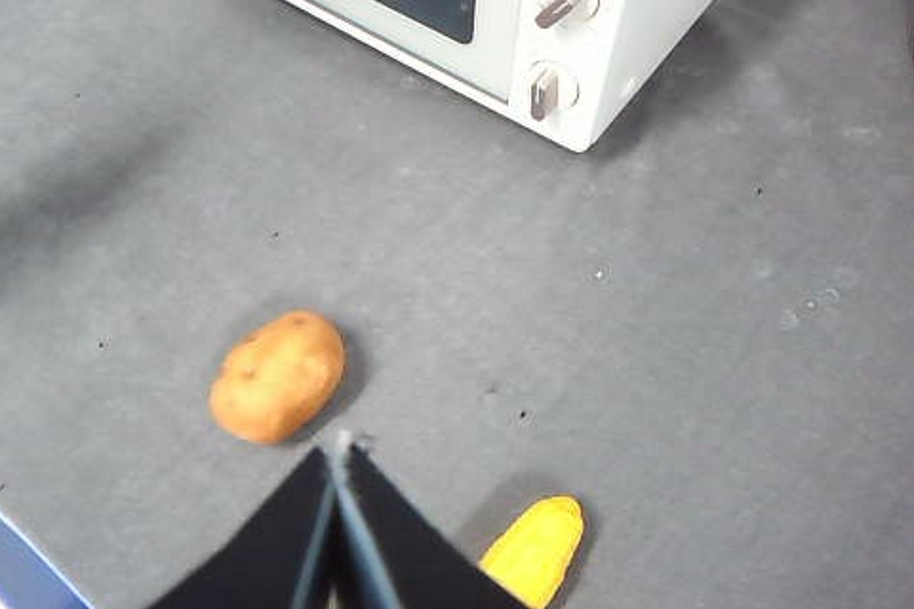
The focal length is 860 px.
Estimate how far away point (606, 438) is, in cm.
52.3
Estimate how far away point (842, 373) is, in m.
0.531
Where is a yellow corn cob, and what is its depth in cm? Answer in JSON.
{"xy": [528, 556], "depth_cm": 45.5}
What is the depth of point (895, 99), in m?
0.627
